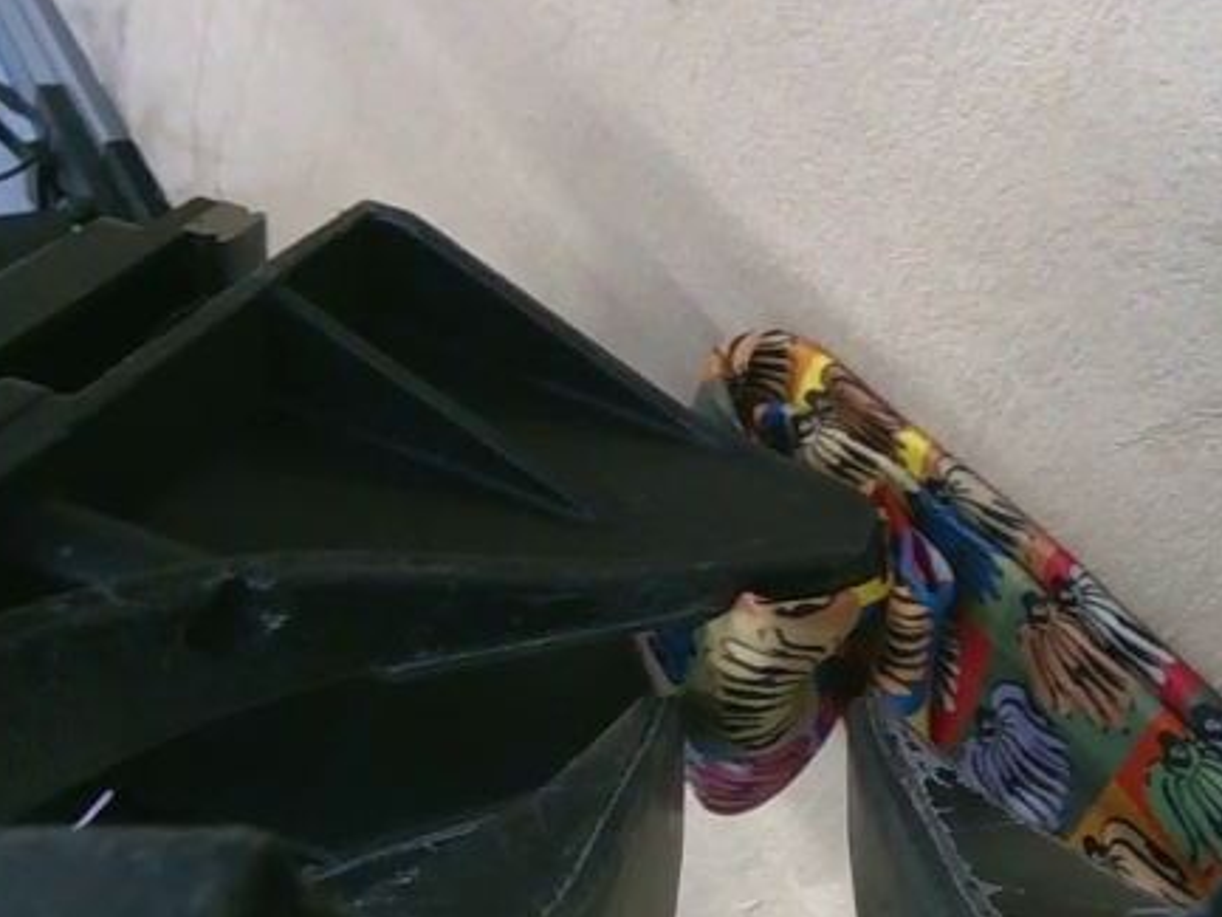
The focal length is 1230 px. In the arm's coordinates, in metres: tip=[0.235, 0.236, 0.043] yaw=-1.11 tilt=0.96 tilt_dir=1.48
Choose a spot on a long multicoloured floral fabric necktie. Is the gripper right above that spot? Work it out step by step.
Long multicoloured floral fabric necktie: pixel (980, 636)
Going straight down, the gripper lands at: (941, 618)
Offset right in the image ≈ 0.007 m
Offset up in the image ≈ 0.000 m
Image right, in the arm's axes = (cos(yaw), sin(yaw)) = (cos(-1.11), sin(-1.11)) = (0.445, -0.896)
Image up, in the arm's axes = (-sin(yaw), cos(yaw)) = (0.896, 0.445)
Move = offset right × image right + offset up × image up = 0.007 × (0.445, -0.896) + 0.000 × (0.896, 0.445) = (0.003, -0.006) m
Goal = tip + move = (0.235, 0.236) + (0.003, -0.006) = (0.238, 0.230) m
Distance to move = √(0.003² + (-0.006)²) = 0.007 m
Lined up (within 0.02 m)? 0.007 < 0.02, so yes
